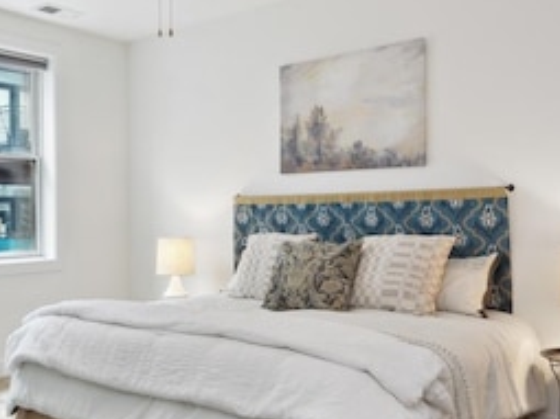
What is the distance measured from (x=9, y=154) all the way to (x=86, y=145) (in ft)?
2.16

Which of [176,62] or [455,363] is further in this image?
[176,62]

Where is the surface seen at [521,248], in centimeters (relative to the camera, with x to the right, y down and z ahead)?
(122, 19, 412)

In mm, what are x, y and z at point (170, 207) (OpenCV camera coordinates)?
(-875, -19, 5595)

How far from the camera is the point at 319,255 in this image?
4072 mm

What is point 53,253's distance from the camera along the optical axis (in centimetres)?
523

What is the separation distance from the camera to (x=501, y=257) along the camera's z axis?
4.15 meters

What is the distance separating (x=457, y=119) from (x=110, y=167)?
8.95 ft

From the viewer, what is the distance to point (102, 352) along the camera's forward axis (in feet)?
10.2

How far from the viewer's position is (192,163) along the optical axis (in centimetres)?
547

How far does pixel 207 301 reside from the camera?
4165mm

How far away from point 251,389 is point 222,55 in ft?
10.4

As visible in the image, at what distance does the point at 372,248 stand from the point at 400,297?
38 centimetres

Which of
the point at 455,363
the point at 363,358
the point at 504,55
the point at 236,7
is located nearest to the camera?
the point at 363,358

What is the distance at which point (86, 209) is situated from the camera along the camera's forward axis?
18.0 ft

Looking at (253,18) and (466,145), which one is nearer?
(466,145)

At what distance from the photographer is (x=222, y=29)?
17.3ft

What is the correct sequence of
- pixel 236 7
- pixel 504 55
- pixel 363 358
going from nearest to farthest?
pixel 363 358
pixel 504 55
pixel 236 7

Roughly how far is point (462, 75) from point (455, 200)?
2.32ft

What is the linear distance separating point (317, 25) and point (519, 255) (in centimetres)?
188

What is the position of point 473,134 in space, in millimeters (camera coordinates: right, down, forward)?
(1039, -428, 4278)

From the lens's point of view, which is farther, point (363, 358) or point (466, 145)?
point (466, 145)

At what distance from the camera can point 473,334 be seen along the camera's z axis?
3459 millimetres
